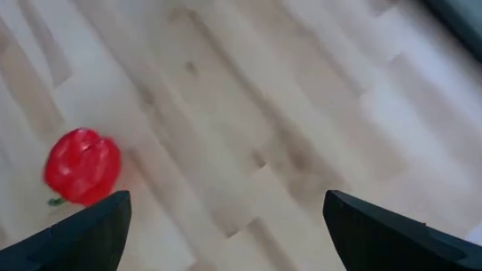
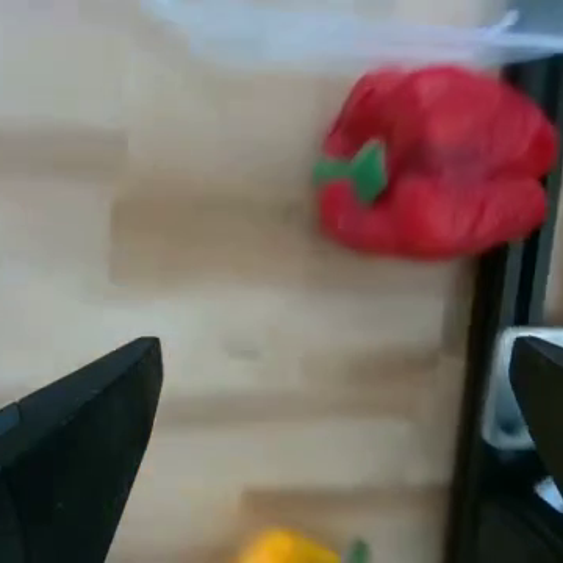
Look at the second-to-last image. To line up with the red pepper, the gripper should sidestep left.
